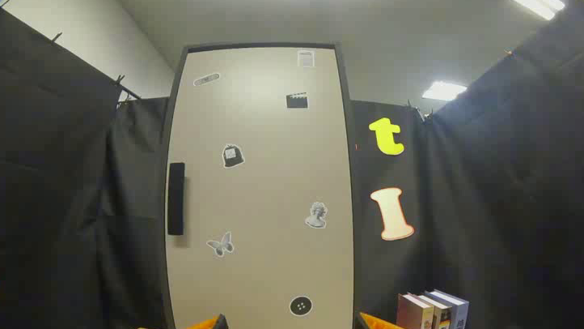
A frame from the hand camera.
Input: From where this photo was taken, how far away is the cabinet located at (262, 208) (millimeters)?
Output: about 461mm
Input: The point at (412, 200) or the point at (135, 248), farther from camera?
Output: the point at (412, 200)
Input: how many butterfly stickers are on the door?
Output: There is one butterfly sticker.
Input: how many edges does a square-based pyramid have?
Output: eight edges
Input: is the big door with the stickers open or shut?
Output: shut
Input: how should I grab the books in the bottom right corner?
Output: Pinch one firmly by its spine and pull it out slowly so the others don't topple.
